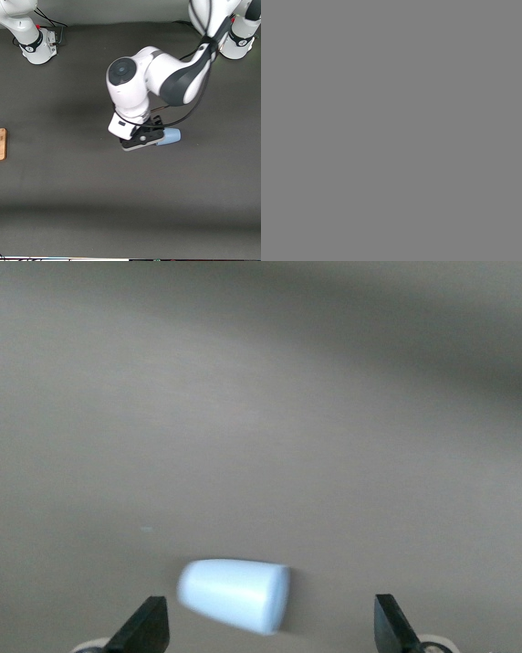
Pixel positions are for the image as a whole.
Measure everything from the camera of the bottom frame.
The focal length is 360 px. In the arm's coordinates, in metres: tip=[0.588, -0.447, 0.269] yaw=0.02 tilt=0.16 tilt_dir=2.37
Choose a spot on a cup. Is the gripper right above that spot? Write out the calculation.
Cup: at (235, 595)
Spot straight below the gripper: (312, 539)
Offset right in the picture ≈ -0.082 m
Offset up in the picture ≈ -0.054 m
Picture right, in the arm's axes = (cos(yaw), sin(yaw)) = (cos(0.02), sin(0.02)) = (1.000, 0.020)
Picture up, in the arm's axes = (-sin(yaw), cos(yaw)) = (-0.020, 1.000)
Move = offset right × picture right + offset up × picture up = -0.082 × (1.000, 0.020) + (-0.054) × (-0.020, 1.000) = (-0.081, -0.056) m
Target = tip + move = (0.588, -0.447) + (-0.081, -0.056) = (0.507, -0.503) m
Distance to move = √((-0.081)² + (-0.056)²) = 0.098 m
Lined up (within 0.02 m)? 0.098 ≥ 0.02, so no
